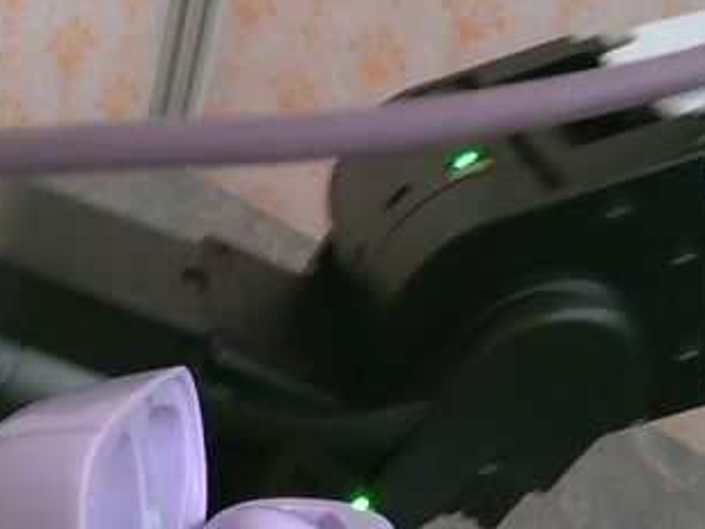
Report the point-to-point distance between the point at 236,369 and the point at 342,388. Answer in centimetres. Round it. Answer: 2 centimeters
camera to the point at 211,353 distance pls
Answer in centimetres. Round it. Answer: 17 centimeters
Tell me how far into the scene the point at 433,303 sits, measured from the camera. Answer in centimetres. Round it. Answer: 16 centimeters
What's the camera's distance to the point at 236,369 in centimetres? Round it. Answer: 17 centimeters
Estimate the camera's range to the point at 520,466. Answer in centimetres. Round it. Answer: 17 centimeters
Estimate how far from the lens the point at 610,246 is. Answer in centimetres. Round it. Answer: 16 centimeters
Camera-to-point at 394,305 range in centimetres? Round it. Answer: 16 centimeters
